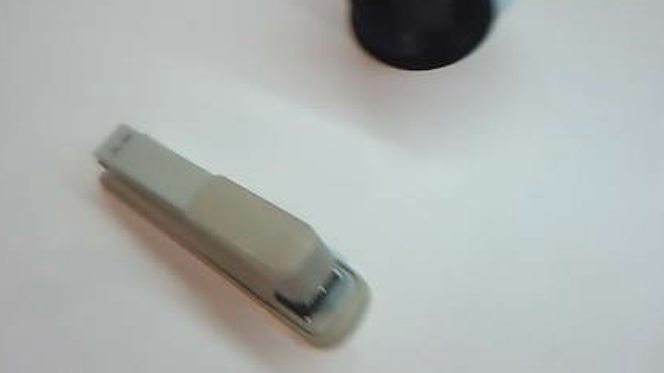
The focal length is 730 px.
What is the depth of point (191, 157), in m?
0.400
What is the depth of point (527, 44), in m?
0.394
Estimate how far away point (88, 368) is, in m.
0.348
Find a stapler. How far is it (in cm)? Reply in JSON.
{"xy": [232, 236], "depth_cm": 30.9}
